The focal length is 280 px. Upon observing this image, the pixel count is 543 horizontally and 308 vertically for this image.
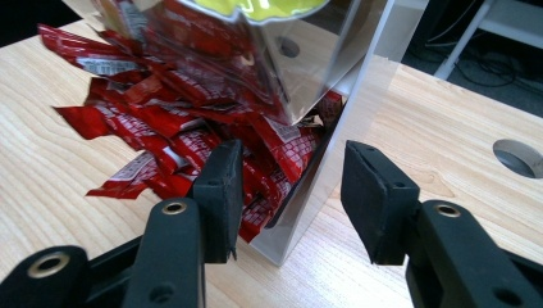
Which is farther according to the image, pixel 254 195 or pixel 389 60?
pixel 389 60

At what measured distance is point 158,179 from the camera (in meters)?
0.120

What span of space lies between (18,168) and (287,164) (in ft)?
0.805

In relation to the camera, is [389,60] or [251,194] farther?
[389,60]

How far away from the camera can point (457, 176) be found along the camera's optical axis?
252mm

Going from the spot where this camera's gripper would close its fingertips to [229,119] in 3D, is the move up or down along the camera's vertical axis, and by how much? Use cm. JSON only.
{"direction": "up", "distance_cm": 1.9}

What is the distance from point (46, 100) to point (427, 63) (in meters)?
1.714

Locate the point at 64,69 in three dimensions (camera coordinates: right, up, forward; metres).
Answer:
(-0.236, 0.096, 0.316)

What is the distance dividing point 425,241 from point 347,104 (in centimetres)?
6.3

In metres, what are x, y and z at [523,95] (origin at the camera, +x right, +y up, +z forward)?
(1.287, 0.296, 1.411)

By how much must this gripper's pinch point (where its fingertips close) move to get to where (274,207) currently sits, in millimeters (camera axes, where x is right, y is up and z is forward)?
(-7, -17, 12)

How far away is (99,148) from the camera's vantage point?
248 millimetres

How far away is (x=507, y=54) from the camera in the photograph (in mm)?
1640

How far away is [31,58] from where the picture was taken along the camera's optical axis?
0.326 metres

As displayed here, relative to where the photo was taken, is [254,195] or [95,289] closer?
[95,289]

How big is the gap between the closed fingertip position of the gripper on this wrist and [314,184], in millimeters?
31

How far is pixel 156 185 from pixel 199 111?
3.7 centimetres

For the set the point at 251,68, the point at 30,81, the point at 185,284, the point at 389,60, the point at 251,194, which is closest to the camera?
the point at 185,284

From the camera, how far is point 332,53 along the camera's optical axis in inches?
3.76

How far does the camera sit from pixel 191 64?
0.098 metres

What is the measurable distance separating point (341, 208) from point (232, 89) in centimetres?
16.0

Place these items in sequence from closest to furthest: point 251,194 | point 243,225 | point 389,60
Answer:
point 243,225, point 251,194, point 389,60

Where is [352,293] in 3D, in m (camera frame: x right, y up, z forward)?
(0.054, -0.092, 0.184)

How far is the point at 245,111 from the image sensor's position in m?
0.106

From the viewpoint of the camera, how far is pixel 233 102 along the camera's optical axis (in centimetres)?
11.0

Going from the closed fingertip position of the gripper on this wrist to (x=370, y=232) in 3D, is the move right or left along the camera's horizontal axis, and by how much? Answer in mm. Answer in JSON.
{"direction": "right", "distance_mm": 21}

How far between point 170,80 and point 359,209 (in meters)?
0.083
